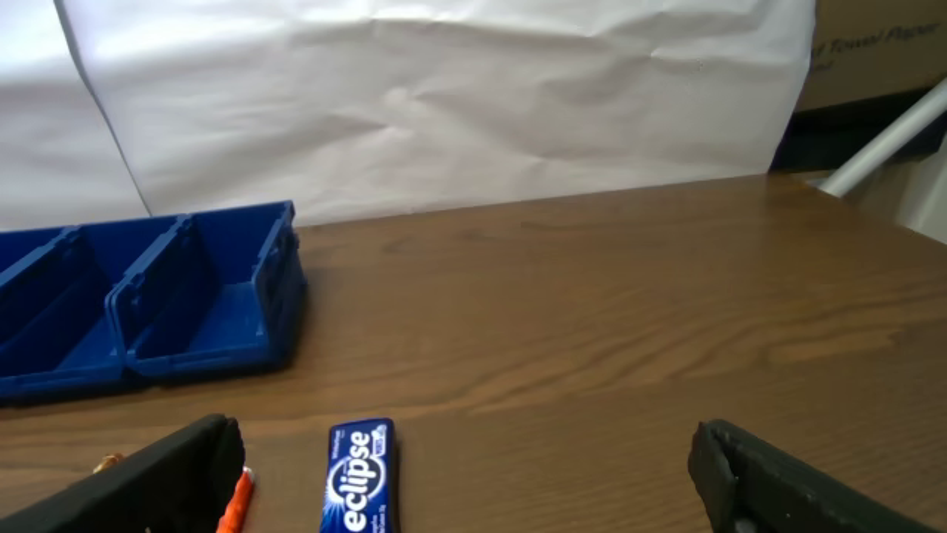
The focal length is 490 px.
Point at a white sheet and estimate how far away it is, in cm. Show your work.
Pixel: (443, 102)
Opposite edges: (108, 112), (790, 112)
Apparent size = 790 - 108 = 682 px
True size ≈ 80.4 cm
Distance from the camera = focal length · true size / apparent size = 490 · 80.4 / 682 = 57.8 cm
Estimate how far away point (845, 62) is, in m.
0.681
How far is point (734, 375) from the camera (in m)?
0.340
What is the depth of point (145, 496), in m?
0.069
